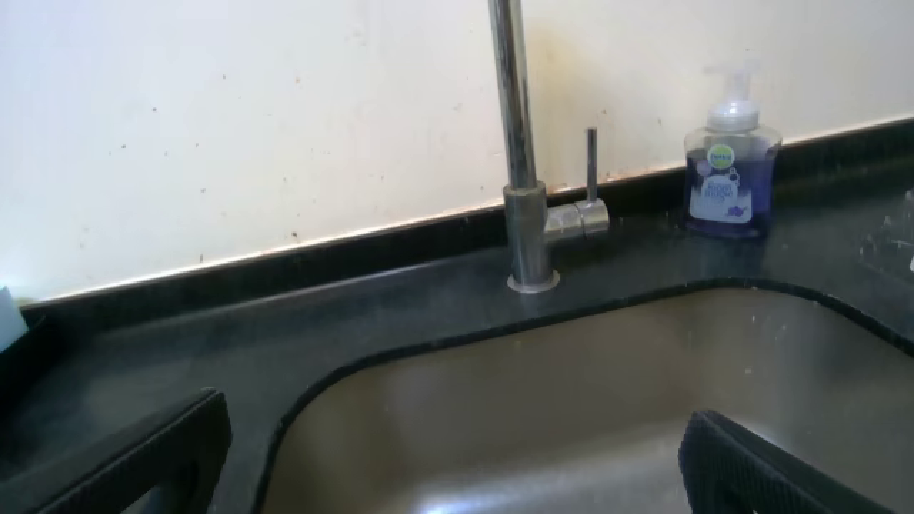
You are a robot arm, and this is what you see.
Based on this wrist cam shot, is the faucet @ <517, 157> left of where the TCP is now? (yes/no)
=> No
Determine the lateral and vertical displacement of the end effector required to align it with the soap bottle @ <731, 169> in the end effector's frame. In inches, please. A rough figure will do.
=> 10 inches right, then 2 inches down
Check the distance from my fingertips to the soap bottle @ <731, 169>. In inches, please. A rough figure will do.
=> 17 inches
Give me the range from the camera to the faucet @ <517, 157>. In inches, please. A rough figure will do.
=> 15 inches
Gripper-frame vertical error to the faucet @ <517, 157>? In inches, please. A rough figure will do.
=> 1 inch down
